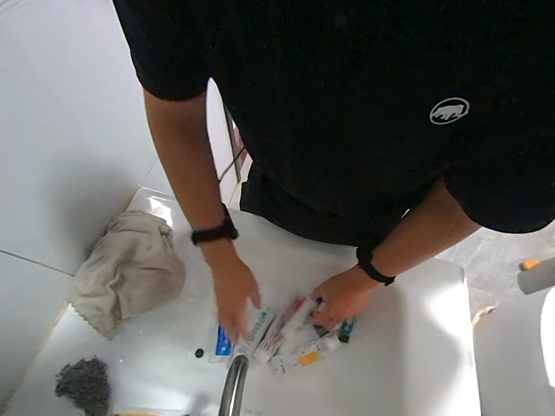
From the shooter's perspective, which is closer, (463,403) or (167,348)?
(463,403)

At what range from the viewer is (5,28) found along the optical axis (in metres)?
0.317

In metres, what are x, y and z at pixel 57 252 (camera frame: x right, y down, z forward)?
(-0.434, 0.088, 0.497)

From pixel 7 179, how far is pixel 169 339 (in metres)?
0.416

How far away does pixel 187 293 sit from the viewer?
618 mm

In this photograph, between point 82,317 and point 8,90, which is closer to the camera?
point 8,90

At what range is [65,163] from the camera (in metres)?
0.460

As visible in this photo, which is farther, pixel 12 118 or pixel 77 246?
pixel 77 246

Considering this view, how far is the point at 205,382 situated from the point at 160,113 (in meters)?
0.558

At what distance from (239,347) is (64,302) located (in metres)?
0.377

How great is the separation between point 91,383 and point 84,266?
0.215 metres

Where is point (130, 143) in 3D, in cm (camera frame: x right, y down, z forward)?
(-33.0, -14.4, 56.3)

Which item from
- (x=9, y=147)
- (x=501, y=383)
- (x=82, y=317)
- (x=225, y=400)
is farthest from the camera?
(x=501, y=383)

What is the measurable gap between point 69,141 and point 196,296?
1.388 ft

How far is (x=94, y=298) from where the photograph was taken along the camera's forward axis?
51.9cm

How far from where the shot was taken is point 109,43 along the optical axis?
45.7 cm

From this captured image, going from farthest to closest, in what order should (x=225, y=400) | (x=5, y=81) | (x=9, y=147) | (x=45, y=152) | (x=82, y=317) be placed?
1. (x=82, y=317)
2. (x=45, y=152)
3. (x=9, y=147)
4. (x=5, y=81)
5. (x=225, y=400)

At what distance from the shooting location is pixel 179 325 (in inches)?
22.93

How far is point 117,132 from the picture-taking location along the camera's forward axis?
20.86 inches

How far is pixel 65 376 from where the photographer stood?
429 millimetres

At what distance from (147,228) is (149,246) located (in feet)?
0.131

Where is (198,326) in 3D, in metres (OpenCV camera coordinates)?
(-0.191, 0.287, 0.610)

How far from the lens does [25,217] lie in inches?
17.03
